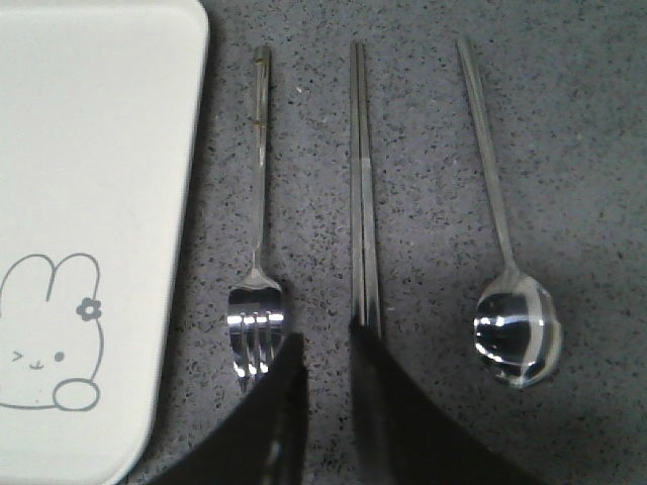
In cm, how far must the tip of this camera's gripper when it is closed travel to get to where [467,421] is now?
11.8

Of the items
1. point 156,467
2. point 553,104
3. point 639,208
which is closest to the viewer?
point 156,467

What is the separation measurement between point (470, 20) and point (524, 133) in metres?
0.08

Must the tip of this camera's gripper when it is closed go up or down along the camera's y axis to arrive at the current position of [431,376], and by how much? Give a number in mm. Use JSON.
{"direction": "down", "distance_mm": 31}

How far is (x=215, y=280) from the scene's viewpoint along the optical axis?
236 mm

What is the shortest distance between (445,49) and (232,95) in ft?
0.40

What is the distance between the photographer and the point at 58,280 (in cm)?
23.9

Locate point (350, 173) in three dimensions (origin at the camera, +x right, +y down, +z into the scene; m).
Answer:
(0.015, -0.029, 0.251)

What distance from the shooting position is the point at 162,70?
28.1cm

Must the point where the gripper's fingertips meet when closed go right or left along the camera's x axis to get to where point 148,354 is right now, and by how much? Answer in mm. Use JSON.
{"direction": "left", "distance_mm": 77}

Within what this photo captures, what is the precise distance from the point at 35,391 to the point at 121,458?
54 mm

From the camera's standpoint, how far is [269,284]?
0.739ft

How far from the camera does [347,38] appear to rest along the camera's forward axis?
284 millimetres

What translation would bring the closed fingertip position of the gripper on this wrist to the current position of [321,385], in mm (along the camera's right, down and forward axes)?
(-2, 35, 100)

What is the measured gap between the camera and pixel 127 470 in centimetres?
19.4

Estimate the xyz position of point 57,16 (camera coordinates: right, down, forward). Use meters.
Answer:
(-0.156, -0.127, 0.298)

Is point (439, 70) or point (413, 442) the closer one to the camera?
point (413, 442)

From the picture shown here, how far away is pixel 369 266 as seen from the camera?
0.757ft

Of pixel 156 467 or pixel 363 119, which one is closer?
pixel 156 467

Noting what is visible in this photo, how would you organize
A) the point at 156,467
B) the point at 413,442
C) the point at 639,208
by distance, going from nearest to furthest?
the point at 413,442
the point at 156,467
the point at 639,208

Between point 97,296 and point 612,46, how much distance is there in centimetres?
29.5

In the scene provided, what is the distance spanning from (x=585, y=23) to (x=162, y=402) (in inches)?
11.56

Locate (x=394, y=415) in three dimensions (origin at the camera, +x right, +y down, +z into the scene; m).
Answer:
(0.011, 0.028, 0.077)

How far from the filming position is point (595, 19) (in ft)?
0.92

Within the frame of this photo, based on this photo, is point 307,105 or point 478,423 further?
point 307,105

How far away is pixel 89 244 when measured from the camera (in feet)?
0.80

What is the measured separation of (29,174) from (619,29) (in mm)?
326
